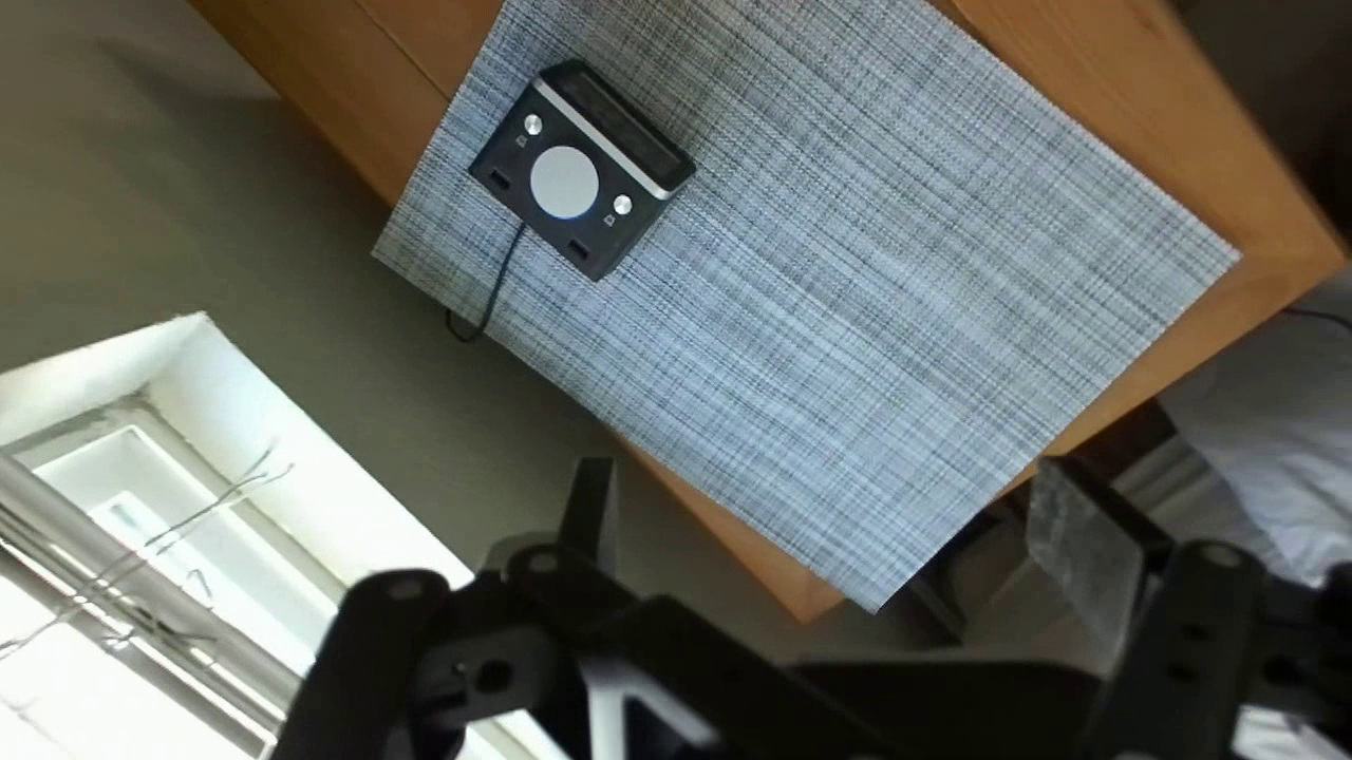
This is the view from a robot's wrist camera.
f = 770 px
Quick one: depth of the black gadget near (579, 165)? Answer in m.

0.434 metres

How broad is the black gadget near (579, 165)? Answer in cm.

10.0 centimetres

